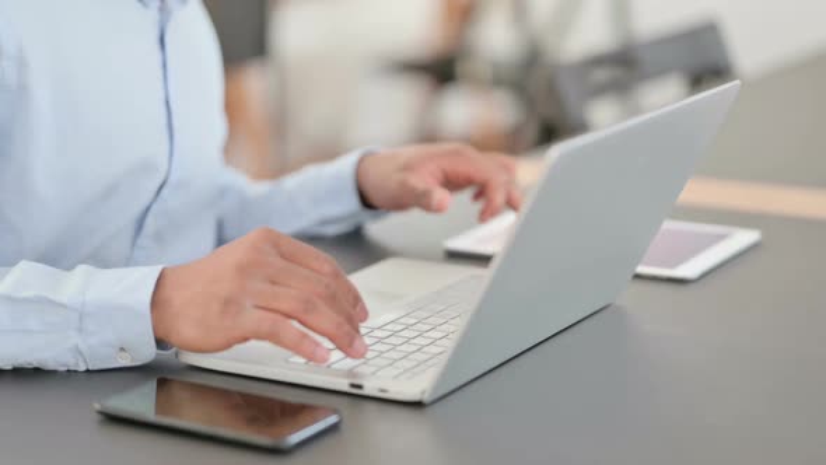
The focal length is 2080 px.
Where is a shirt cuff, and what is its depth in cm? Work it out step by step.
Position in the image: (118, 317)
Edge pixels: (111, 367), (126, 269)
Apparent size = √((126 - 111)² + (367 - 269)²) = 99 px
True size ≈ 6.3 cm
Distance = focal length × true size / apparent size = 2080 × 6.3 / 99 = 132.4 cm
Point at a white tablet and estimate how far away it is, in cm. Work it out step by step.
Position in the image: (657, 262)
Edge pixels: (447, 240), (758, 243)
Apparent size = √((758 - 447)² + (243 - 240)²) = 311 px
True size ≈ 24.1 cm
Distance = focal length × true size / apparent size = 2080 × 24.1 / 311 = 161.2 cm
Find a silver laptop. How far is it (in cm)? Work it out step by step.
Position in the image: (524, 276)
Edge pixels: (213, 369), (738, 87)
Apparent size = √((738 - 213)² + (369 - 87)²) = 596 px
True size ≈ 37.0 cm
Distance = focal length × true size / apparent size = 2080 × 37.0 / 596 = 129.1 cm
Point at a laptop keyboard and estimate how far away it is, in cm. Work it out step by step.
Position in the image: (409, 335)
Edge pixels: (289, 362), (480, 287)
Apparent size = √((480 - 289)² + (362 - 287)²) = 205 px
True size ≈ 13.2 cm
Distance = focal length × true size / apparent size = 2080 × 13.2 / 205 = 133.9 cm
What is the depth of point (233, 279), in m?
1.267
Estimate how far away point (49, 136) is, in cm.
150.0
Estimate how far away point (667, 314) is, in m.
1.426
